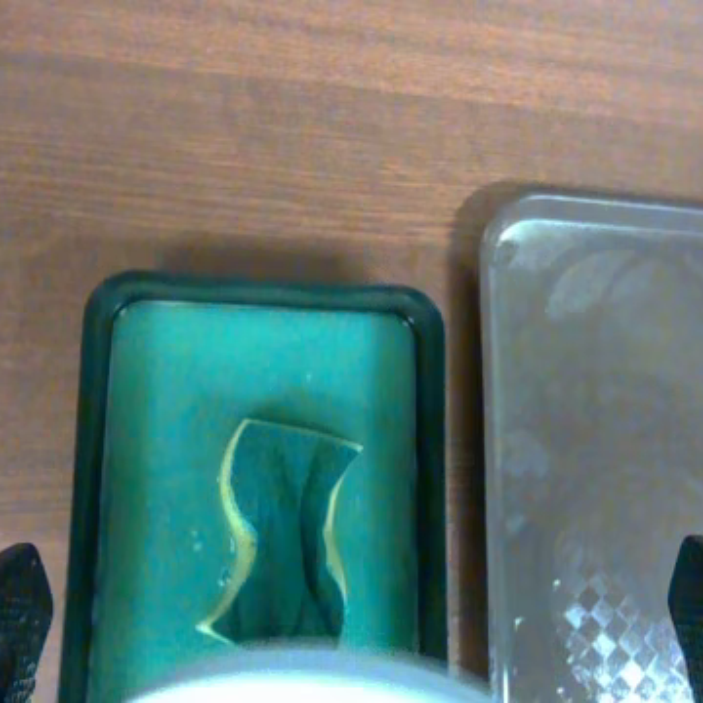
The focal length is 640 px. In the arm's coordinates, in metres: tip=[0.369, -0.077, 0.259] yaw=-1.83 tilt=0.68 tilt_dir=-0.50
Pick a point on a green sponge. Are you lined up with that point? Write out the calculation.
Green sponge: at (276, 526)
Where the gripper would land if it went straight down: (273, 508)
Offset right in the image ≈ 0.002 m
Offset up in the image ≈ -0.009 m
Image right, in the arm's axes = (cos(yaw), sin(yaw)) = (cos(-1.83), sin(-1.83)) = (-0.256, -0.967)
Image up, in the arm's axes = (-sin(yaw), cos(yaw)) = (0.967, -0.256)
Move = offset right · image right + offset up · image up = 0.002 · (-0.256, -0.967) + (-0.009) · (0.967, -0.256) = (-0.009, 0.000) m
Target = tip + move = (0.369, -0.077) + (-0.009, 0.000) = (0.360, -0.077) m
Length of the move = √((-0.009)² + 0.000²) = 0.009 m
Lined up (within 0.02 m)? 0.009 < 0.02, so yes
